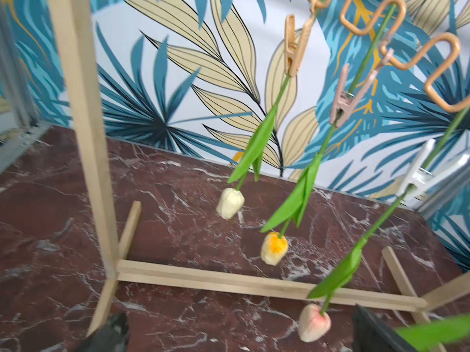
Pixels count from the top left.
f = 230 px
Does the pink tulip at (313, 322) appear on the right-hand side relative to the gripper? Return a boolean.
true
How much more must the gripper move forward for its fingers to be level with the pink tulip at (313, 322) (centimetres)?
16 centimetres ahead.
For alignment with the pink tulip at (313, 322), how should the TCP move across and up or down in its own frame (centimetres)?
Shift 11 centimetres to the right and 23 centimetres down.
